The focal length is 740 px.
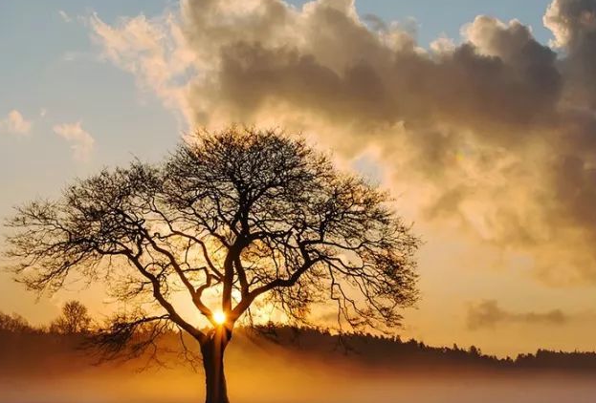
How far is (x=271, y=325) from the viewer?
36.3m

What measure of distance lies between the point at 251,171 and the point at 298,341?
341 inches

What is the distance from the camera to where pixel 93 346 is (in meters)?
35.5

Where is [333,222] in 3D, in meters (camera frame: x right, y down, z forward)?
(1.67, 0.98, 34.65)

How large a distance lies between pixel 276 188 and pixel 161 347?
41.6ft

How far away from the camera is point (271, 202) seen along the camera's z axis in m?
34.8

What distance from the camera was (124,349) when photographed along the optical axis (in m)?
37.8

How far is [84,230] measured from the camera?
35.5 meters

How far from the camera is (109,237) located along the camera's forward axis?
35.6 metres

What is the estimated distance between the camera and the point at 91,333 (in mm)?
36054

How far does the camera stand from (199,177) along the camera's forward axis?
114 feet

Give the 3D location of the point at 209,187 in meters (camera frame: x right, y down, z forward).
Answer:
(-4.15, -0.63, 34.75)

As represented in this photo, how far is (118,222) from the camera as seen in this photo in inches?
1406

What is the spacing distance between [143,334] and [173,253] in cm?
430

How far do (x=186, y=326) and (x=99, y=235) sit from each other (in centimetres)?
602

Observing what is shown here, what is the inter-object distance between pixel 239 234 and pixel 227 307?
3.59m

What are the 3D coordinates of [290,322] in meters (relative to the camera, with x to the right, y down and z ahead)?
(-0.37, 5.99, 36.26)

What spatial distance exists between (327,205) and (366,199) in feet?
7.07
